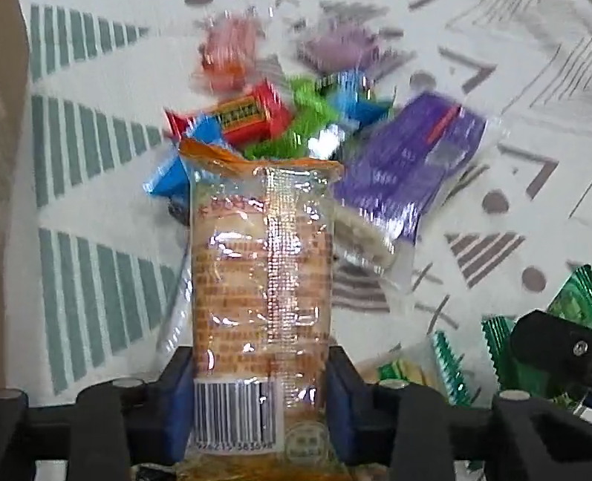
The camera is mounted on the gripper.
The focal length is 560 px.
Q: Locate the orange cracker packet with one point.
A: (259, 282)
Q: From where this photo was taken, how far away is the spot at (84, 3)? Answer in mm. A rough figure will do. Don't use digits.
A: two hundred ninety-five millimetres
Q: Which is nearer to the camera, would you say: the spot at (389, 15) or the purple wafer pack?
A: the purple wafer pack
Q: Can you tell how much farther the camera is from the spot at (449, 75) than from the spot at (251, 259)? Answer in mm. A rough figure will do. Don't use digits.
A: one hundred ninety-six millimetres
